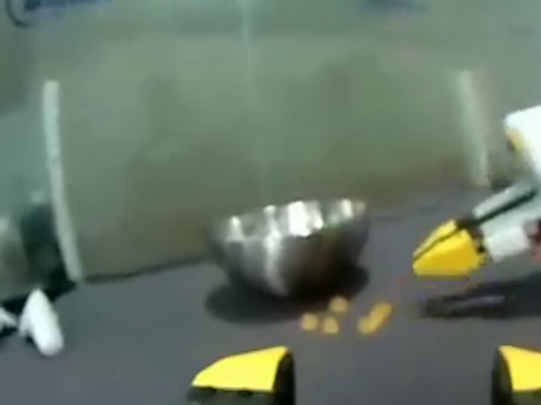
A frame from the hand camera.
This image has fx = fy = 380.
Q1. From the camera, how far is the surface at (x=157, y=27)?
A1. It's roughly 672mm from the lens.

Q2. From the camera, how far is the surface at (x=518, y=342)?
A2. It's roughly 224mm from the lens.

Q3. From the camera, how far is the surface at (x=349, y=252)?
A3. It's roughly 400mm from the lens.

Q4. From the camera, how far is the surface at (x=85, y=53)?
A4. It's roughly 627mm from the lens.

